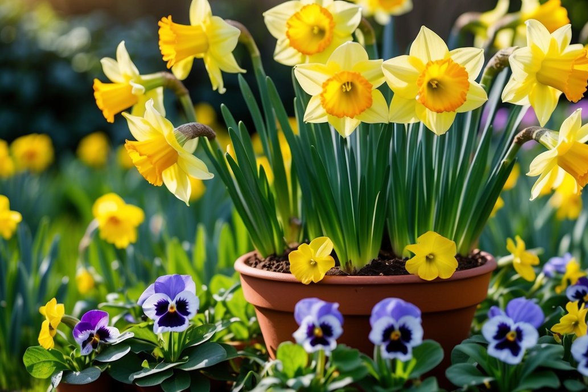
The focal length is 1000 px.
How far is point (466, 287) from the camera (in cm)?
97.0
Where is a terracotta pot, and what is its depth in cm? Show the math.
Location: (361, 300)
Opposite edges: (247, 300), (477, 304)
Apparent size = √((477 - 247)² + (304 - 300)²) = 230 px
Actual size ≈ 22.1 cm
Depth = focal length · actual size / apparent size = 1000 · 22.1 / 230 = 96.1 cm
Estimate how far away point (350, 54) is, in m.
0.900
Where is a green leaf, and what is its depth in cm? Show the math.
Location: (44, 362)
Opposite edges: (23, 359), (66, 365)
Apparent size = √((66 - 23)² + (365 - 359)²) = 43 px
Actual size ≈ 4.1 cm
Depth = focal length · actual size / apparent size = 1000 · 4.1 / 43 = 95.3 cm
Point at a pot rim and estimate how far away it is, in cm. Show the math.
Location: (362, 279)
Opposite edges: (240, 273), (495, 269)
Apparent size = √((495 - 240)² + (273 - 269)²) = 255 px
Actual size ≈ 24.5 cm
Depth = focal length · actual size / apparent size = 1000 · 24.5 / 255 = 96.1 cm
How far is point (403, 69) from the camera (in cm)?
89.7
